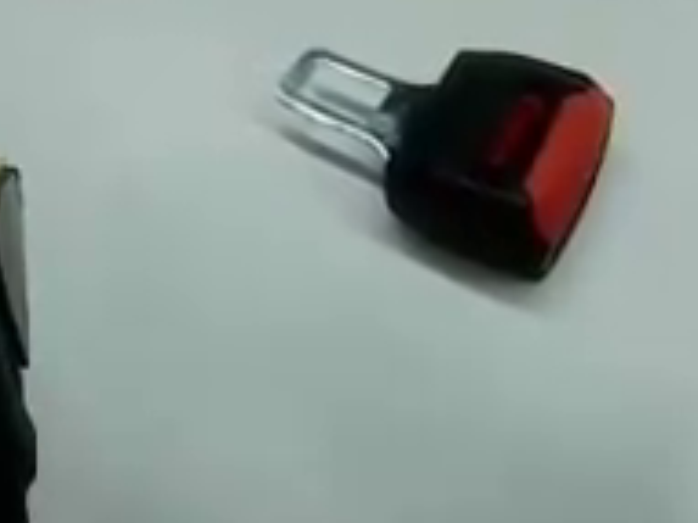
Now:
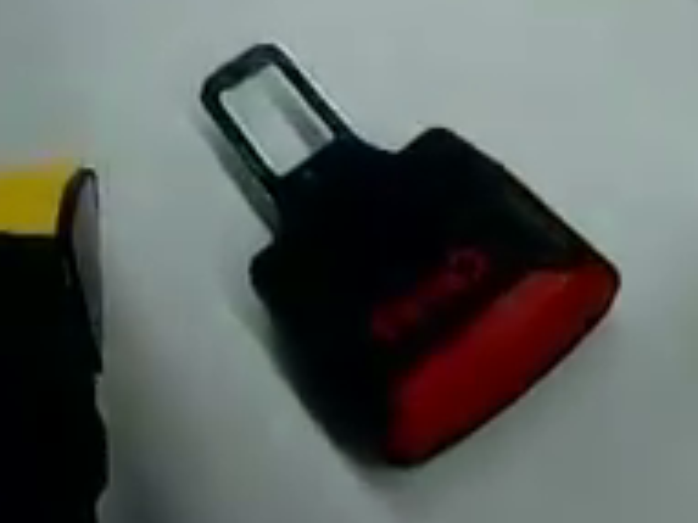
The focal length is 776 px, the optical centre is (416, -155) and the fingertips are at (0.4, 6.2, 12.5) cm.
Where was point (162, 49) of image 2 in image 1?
[213, 87]
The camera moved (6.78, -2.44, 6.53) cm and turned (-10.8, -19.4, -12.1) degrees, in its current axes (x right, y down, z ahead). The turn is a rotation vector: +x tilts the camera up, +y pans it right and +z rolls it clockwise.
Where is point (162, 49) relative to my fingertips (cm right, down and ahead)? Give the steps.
Same point in image 1: (213, 87)
Lens distortion: large, but it has little effect on this depth
Without the rotation = (213, 87) rotated by (10.8, 19.4, 12.1) degrees = (454, -90)
Parallax in x = 454 - 162 = 292 px
Pixels from centre = 454 - 416 = 38 px
Depth = (focal length * move right - pixels from centre * move ahead) / parallax = (776 * 6.78 - 38 * 6.53) / 292 = (5261.28 - 248.14) / 292 = 5013.14 / 292 = 17.2 cm
Right of the camera: about -6.0 cm
Down from the camera: about 4.8 cm
Offset = (right, down, depth) - fingertips = (-6.0, 4.8, 17.2) - (0.4, 6.2, 12.5) = (-6.4, -1.4, 4.7) cm
Between the fingers? no
